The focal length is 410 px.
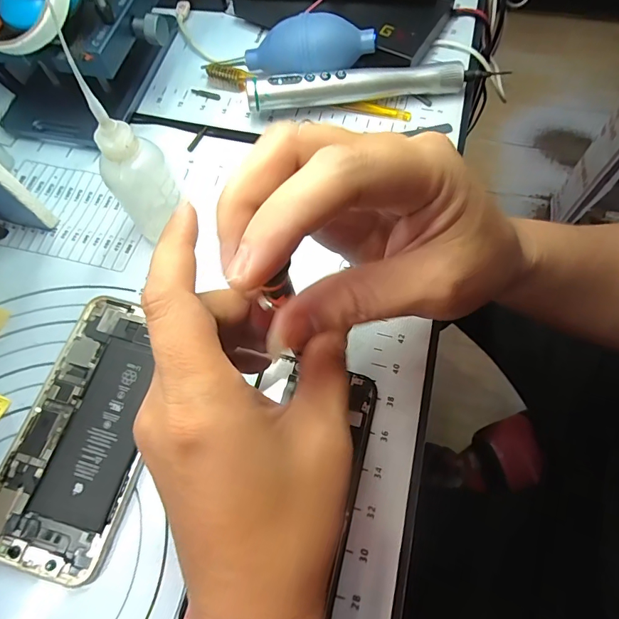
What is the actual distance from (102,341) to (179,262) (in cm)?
14.5

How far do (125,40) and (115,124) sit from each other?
0.458ft

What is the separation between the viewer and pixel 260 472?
0.14 metres

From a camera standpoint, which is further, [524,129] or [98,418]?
[524,129]

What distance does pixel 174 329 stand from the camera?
0.457ft

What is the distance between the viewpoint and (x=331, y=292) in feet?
0.48

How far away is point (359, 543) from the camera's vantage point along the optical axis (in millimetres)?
222

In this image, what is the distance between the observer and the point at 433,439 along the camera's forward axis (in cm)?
94.9

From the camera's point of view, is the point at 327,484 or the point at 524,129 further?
the point at 524,129

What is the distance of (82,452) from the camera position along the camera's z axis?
238 millimetres

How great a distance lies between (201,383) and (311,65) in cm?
27.8

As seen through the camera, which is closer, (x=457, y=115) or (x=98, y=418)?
(x=98, y=418)

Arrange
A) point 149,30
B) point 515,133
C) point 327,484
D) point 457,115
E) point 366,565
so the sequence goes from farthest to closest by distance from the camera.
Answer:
1. point 515,133
2. point 457,115
3. point 149,30
4. point 366,565
5. point 327,484

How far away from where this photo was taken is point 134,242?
293mm

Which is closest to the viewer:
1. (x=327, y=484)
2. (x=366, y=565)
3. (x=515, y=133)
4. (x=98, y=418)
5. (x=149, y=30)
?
(x=327, y=484)

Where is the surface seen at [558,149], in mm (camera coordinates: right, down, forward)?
(755, -484, 1222)

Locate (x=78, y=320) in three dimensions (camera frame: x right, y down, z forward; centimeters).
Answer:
(-14.9, 0.7, 26.9)

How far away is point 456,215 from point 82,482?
23.4 cm

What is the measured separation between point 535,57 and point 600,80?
0.26 m

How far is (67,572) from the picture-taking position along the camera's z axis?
219mm

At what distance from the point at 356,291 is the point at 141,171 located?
0.16m

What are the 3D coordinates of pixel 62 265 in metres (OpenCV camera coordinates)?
(-0.172, -0.031, 0.288)

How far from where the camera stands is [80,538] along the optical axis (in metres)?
0.23
